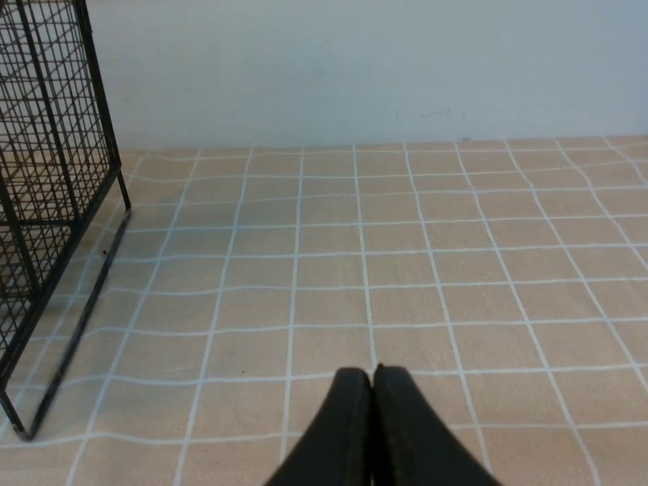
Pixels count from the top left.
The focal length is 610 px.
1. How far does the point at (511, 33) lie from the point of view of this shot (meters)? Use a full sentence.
Looking through the camera, the point at (511, 33) is about 0.543 m away.
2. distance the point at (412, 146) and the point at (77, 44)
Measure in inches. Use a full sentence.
A straight line from the point at (412, 146) to the point at (77, 44) would be 11.8 in long.
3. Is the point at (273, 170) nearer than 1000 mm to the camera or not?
Yes.
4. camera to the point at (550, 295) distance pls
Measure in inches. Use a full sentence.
The point at (550, 295) sits 15.7 in from the camera.
